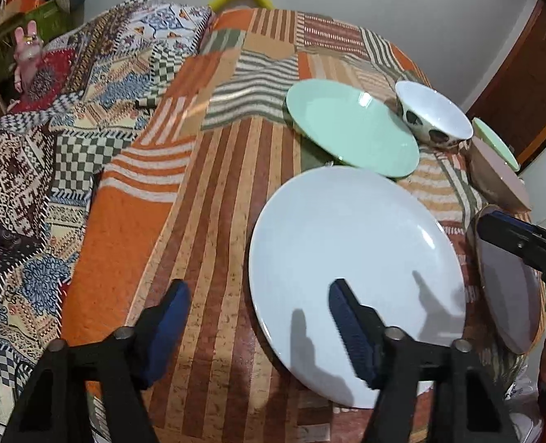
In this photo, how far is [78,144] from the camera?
0.997 ft

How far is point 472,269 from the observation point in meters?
0.199

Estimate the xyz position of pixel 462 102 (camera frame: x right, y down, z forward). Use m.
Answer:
(1.872, -1.142, 1.728)

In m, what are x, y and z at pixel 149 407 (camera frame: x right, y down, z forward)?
(-0.073, 0.113, 0.107)

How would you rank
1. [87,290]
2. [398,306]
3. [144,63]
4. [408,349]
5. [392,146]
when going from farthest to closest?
1. [144,63]
2. [392,146]
3. [398,306]
4. [87,290]
5. [408,349]

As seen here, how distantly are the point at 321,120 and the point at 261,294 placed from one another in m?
0.226

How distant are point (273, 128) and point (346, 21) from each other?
1.488 metres

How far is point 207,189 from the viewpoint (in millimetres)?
220

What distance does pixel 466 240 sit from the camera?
0.218 m

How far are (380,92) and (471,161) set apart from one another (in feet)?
0.650

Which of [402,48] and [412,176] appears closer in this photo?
[412,176]

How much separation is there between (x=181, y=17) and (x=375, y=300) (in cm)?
68.3

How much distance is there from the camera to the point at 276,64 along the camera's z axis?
1.177 ft

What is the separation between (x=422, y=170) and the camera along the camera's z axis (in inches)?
10.56

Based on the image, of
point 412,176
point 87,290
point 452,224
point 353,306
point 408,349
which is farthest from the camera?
point 412,176

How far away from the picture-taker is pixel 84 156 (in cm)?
30.7

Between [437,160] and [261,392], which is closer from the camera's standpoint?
[261,392]

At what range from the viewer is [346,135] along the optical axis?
0.277m

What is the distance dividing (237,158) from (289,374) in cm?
18.0

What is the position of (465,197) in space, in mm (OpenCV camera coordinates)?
(235, -28, 241)

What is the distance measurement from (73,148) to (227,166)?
29.7cm

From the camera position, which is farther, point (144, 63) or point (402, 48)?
point (402, 48)

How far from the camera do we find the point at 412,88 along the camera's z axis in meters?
0.335
